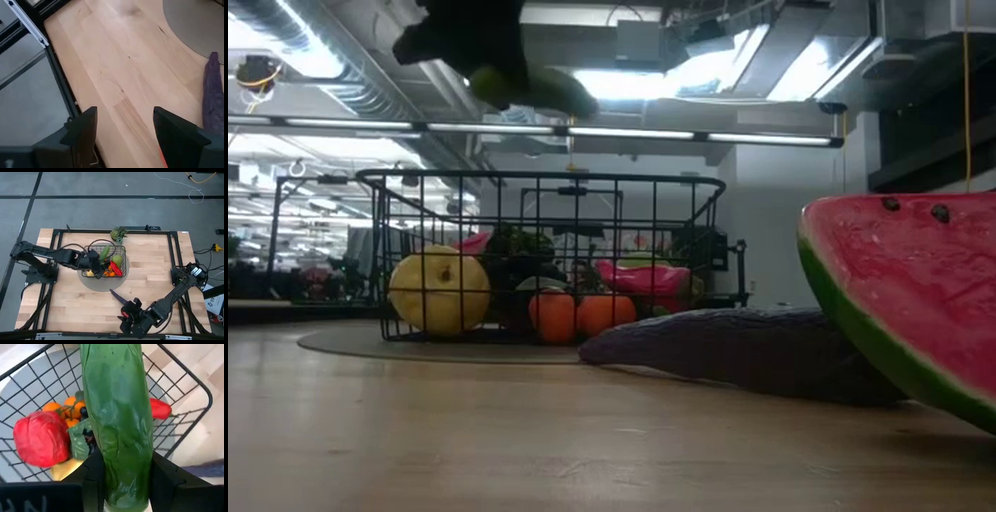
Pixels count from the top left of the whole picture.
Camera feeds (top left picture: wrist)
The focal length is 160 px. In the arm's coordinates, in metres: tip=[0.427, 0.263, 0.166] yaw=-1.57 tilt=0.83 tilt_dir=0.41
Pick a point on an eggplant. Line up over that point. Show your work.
Eggplant: pixel (216, 99)
Where the gripper would land: (160, 133)
Gap right in the image ≈ 0.085 m
Gap up in the image ≈ 0.041 m
Image right, in the arm's axes = (cos(yaw), sin(yaw)) = (cos(-1.57), sin(-1.57)) = (0.001, -1.000)
Image up, in the arm's axes = (-sin(yaw), cos(yaw)) = (1.000, 0.001)
Move = gap right × image right + gap up × image up = 0.085 × (0.001, -1.000) + 0.041 × (1.000, 0.001) = (0.041, -0.085) m
New position = tip + move = (0.427, 0.263) + (0.041, -0.085) = (0.468, 0.178) m
Distance to move = √(0.041² + (-0.085)²) = 0.094 m
Lined up already (within 0.02 m)? 0.094 ≥ 0.02, so no
